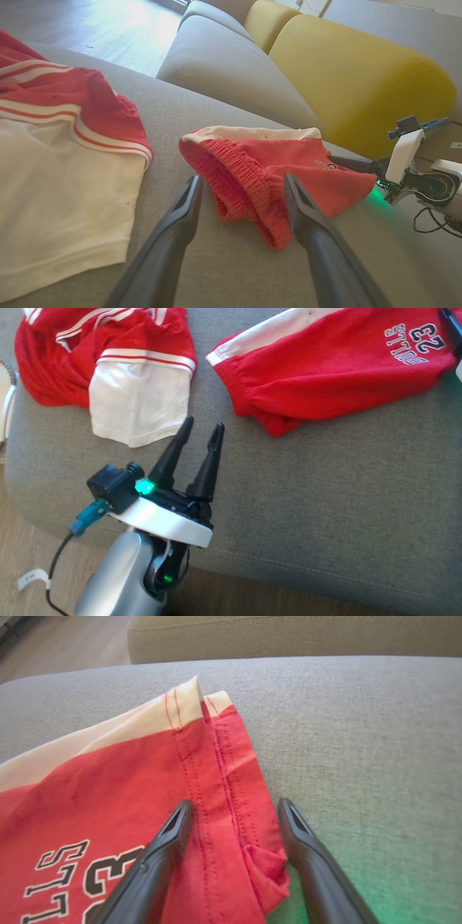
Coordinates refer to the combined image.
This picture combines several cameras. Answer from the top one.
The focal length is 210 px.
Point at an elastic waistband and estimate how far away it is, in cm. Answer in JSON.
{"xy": [241, 180], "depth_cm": 15.8}
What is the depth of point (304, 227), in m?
0.080
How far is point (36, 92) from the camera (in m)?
0.147
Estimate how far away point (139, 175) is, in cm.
16.8
